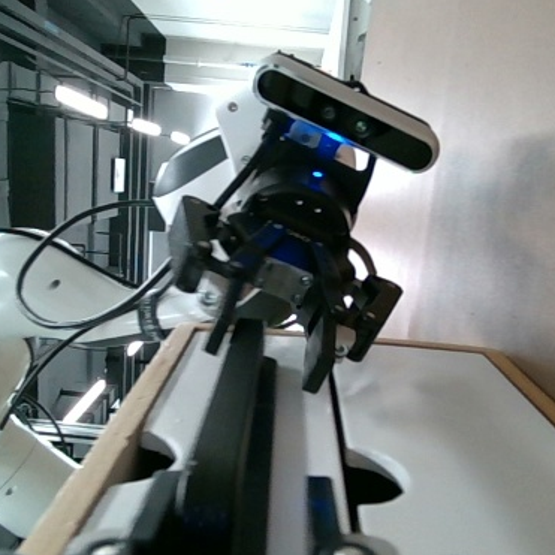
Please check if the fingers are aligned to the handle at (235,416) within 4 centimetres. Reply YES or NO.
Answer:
YES
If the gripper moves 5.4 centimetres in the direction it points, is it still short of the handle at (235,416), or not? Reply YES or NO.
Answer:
NO
